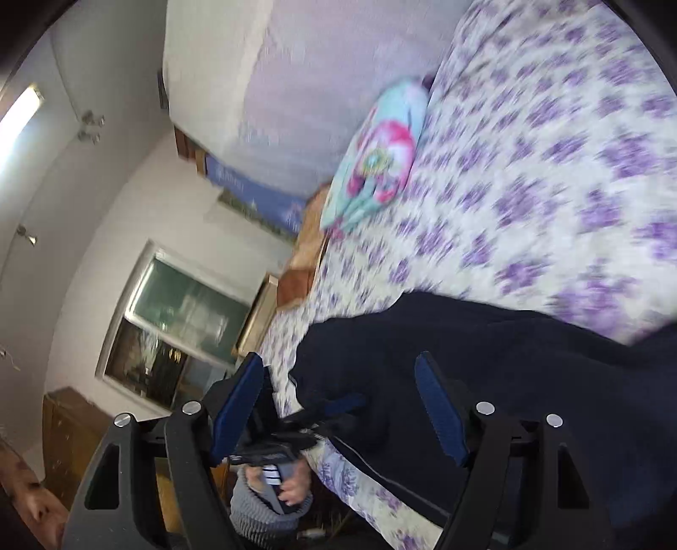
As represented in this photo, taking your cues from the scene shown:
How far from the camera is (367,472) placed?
23.1 centimetres

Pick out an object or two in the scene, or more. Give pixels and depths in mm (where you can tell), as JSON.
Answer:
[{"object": "window", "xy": [182, 322]}, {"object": "glowing ceiling tube lamp", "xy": [19, 122]}, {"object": "bright pillow", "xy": [376, 157], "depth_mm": 521}, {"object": "bed", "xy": [529, 177], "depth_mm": 221}]

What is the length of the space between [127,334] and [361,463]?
2.12 metres

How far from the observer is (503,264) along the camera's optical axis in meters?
0.23

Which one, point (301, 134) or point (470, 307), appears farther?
point (301, 134)

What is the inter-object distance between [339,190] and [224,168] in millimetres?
1203

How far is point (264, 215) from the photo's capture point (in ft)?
6.08

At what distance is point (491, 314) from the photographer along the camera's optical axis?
0.20 meters

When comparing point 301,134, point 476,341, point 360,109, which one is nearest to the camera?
point 476,341

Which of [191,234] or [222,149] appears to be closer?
[222,149]

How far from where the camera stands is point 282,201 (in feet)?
5.12

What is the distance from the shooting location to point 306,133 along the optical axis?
924mm

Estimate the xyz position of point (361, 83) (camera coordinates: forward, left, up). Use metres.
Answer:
(0.647, -0.067, 0.656)

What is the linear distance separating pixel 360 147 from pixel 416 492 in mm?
753

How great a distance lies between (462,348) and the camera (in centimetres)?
21.3

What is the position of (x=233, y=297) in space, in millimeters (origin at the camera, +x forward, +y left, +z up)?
(1844, 799, -70)

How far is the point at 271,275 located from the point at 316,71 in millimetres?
1448

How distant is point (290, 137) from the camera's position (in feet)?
3.15
